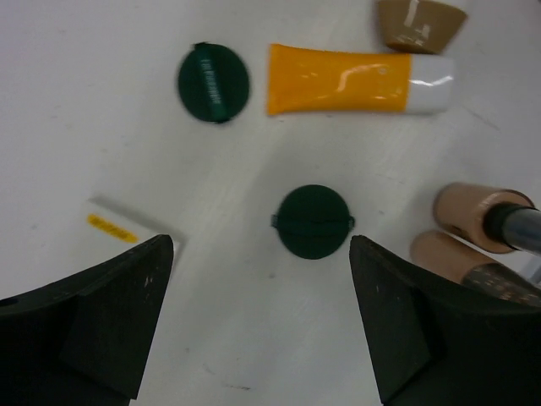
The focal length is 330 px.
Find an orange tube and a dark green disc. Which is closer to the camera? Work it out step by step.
Orange tube: pixel (338, 79), depth ≈ 20.8 cm
Dark green disc: pixel (314, 222), depth ≈ 23.3 cm
Compare the depths: 20.8 < 23.3
Closer to the camera: orange tube
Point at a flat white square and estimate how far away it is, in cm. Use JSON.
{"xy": [128, 227], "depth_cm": 23.6}
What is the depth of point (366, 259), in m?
0.125
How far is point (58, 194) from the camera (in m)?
0.249
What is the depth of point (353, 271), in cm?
14.6
